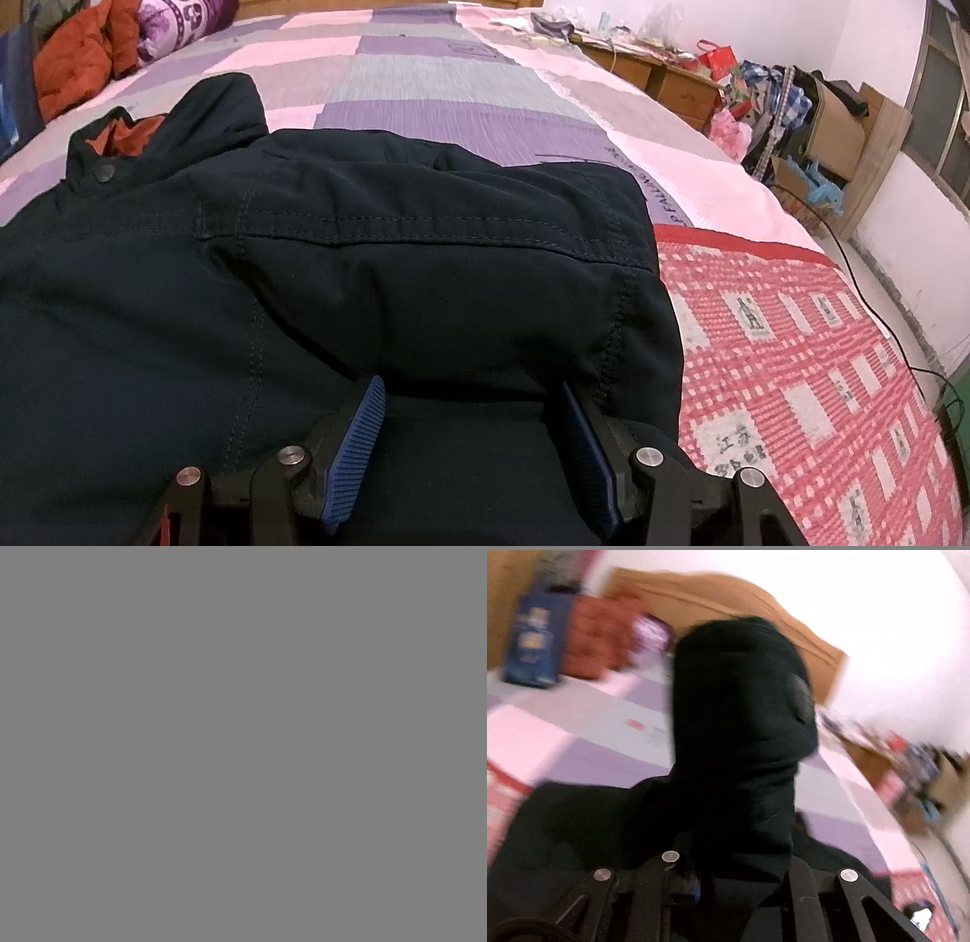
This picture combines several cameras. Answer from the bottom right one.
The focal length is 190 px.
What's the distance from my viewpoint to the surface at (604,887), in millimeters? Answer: 49 mm
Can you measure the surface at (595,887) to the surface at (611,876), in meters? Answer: 0.010 m
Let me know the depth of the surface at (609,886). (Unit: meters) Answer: 0.051 m
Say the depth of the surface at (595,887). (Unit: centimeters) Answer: 4.8 cm
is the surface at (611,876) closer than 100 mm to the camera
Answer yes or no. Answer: yes
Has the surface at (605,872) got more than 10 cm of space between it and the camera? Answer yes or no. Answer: no
